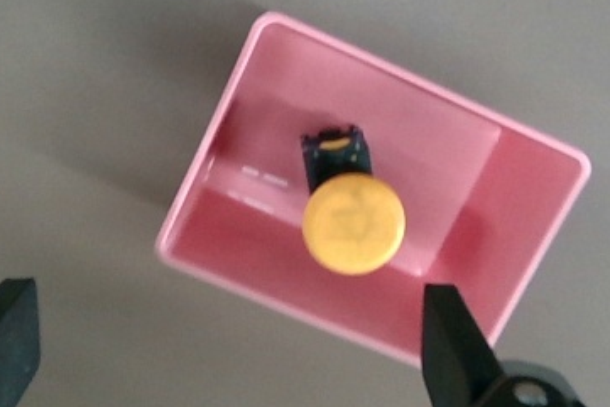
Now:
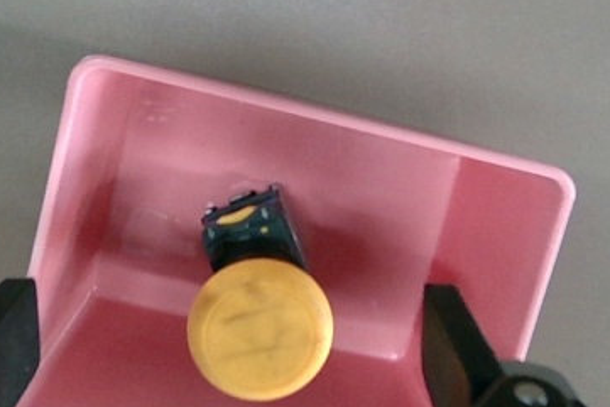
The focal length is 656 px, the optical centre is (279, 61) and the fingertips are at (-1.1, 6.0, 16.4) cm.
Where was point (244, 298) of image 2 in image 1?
[349, 199]
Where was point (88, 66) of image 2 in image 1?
[269, 19]
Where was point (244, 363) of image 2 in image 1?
[339, 245]
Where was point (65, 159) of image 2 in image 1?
[241, 82]
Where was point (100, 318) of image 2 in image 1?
[210, 203]
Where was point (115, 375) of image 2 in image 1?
[227, 242]
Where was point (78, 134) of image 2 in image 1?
[247, 68]
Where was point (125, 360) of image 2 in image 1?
[234, 232]
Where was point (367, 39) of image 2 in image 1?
[448, 28]
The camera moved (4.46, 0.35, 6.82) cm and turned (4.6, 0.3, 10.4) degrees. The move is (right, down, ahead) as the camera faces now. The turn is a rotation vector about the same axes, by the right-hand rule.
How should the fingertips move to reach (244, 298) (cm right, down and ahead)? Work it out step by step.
Same point in image 1: (349, 199)
Lens distortion: small
Without the rotation = (349, 199) rotated by (-4.6, -0.3, -10.4) degrees = (376, 240)
Disparity in x = 376 - 244 = 132 px
Pixels from centre = 376 - 279 = 97 px
Depth = (focal length · move right - pixels from centre · move ahead) / disparity = (656 · 4.46 - 97 · 6.82) / 132 = (2925.76 - 661.54) / 132 = 2264.22 / 132 = 17.2 cm
Right of the camera = (x - centre x) · depth / focal length = (244 - 279) · 17.2 / 656 = -0.9 cm
Down from the camera = (y - centre y) · depth / focal length = (298 - 61) · 17.2 / 656 = 6.2 cm
From the fingertips = (right, down, depth) - fingertips = (-0.9, 6.2, 17.2) - (-1.1, 6.0, 16.4) = (0.2, 0.2, 0.8) cm
Between the fingers? maybe
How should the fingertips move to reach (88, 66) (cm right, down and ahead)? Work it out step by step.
Same point in image 1: (269, 19)
Lens distortion: small
Without the rotation = (269, 19) rotated by (-4.6, -0.3, -10.4) degrees = (263, 74)
Disparity in x = 263 - 88 = 175 px
Pixels from centre = 263 - 279 = -16 px
Depth = (focal length · move right - pixels from centre · move ahead) / disparity = (656 · 4.46 - (-16) · 6.82) / 175 = (2925.76 - (-109.12)) / 175 = 3034.88 / 175 = 17.3 cm
Right of the camera = (x - centre x) · depth / focal length = (88 - 279) · 17.3 / 656 = -5.0 cm
Down from the camera = (y - centre y) · depth / focal length = (66 - 61) · 17.3 / 656 = 0.1 cm
From the fingertips = (right, down, depth) - fingertips = (-5.0, 0.1, 17.3) - (-1.1, 6.0, 16.4) = (-3.9, -5.9, 0.9) cm
Between the fingers? no
